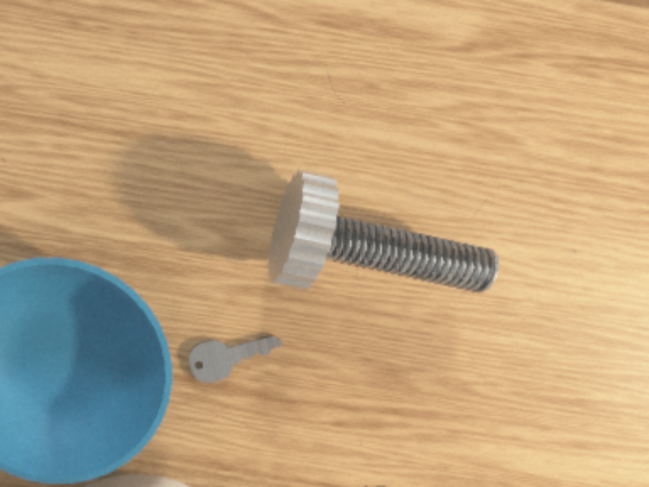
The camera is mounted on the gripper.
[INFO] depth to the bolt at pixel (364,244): 24.9 cm.
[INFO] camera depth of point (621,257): 31.5 cm.
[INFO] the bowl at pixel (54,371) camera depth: 24.6 cm.
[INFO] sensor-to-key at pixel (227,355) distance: 26.7 cm.
